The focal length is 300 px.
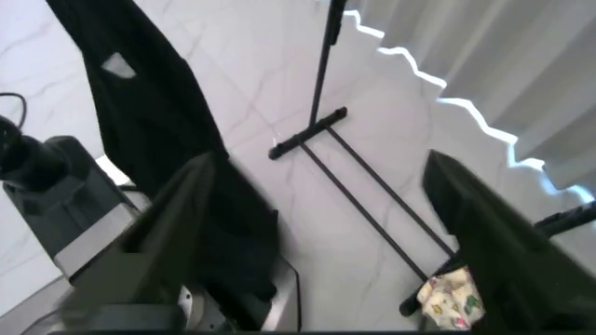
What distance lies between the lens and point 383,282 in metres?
1.007

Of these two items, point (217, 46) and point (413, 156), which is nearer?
point (413, 156)

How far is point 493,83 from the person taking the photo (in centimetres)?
120.2

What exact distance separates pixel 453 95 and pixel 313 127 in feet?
2.194

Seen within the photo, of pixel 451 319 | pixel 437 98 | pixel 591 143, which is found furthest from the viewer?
pixel 437 98

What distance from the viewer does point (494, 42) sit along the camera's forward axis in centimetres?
110.7

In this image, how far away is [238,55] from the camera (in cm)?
144.7

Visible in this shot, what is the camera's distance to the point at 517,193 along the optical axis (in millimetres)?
1201

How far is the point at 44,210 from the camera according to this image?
0.517 m

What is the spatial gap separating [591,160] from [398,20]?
925mm

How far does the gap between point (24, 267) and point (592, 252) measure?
6.338 ft

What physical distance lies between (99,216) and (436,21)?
1366 millimetres

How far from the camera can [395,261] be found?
3.423 feet

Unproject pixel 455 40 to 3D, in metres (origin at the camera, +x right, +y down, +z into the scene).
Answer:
(0.657, -0.526, 1.221)

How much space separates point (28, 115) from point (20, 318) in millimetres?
953

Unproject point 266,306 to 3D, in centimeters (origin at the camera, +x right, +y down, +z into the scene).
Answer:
(-6.8, 32.5, 70.7)

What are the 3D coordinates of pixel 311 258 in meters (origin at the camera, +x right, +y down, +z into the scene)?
(0.054, 0.306, 1.029)

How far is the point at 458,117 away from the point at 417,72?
0.292m

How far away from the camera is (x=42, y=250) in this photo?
0.917 m

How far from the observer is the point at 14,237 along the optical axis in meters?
0.937

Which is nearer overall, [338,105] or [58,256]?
[58,256]

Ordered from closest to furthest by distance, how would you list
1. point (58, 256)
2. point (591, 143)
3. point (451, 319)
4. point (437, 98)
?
point (58, 256) < point (451, 319) < point (591, 143) < point (437, 98)

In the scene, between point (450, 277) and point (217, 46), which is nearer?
point (450, 277)
